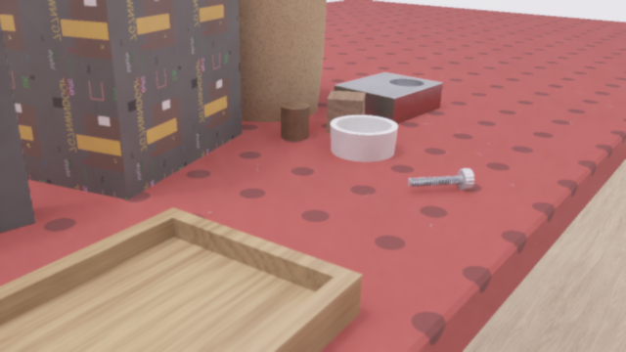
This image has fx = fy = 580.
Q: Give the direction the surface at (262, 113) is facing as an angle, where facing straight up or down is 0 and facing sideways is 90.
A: 84 degrees
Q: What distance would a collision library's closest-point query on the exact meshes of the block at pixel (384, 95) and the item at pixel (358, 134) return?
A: 42 millimeters
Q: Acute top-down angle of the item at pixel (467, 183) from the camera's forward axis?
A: 79 degrees
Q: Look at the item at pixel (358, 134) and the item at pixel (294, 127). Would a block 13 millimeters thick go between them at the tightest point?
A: yes
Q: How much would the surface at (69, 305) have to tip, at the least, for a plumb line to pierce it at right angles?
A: 0 degrees
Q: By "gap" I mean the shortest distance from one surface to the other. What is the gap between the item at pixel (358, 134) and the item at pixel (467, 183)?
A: 47 millimeters
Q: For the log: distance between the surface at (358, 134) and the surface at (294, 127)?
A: 56 millimeters
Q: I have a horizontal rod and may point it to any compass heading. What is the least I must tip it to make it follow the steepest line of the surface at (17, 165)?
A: 90 degrees
